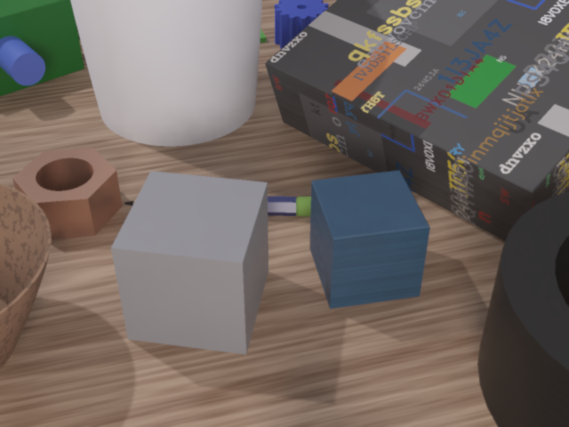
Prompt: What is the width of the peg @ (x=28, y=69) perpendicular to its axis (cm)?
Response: around 1.8 cm

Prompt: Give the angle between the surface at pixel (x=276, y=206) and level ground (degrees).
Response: around 58 degrees

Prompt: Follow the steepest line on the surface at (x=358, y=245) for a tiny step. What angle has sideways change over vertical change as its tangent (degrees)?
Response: around 0 degrees

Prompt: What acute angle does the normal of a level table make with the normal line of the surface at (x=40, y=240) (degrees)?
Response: around 68 degrees

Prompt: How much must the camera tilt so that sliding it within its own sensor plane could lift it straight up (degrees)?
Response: around 39 degrees

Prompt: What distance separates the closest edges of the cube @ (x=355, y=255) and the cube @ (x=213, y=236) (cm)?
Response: around 1.9 cm

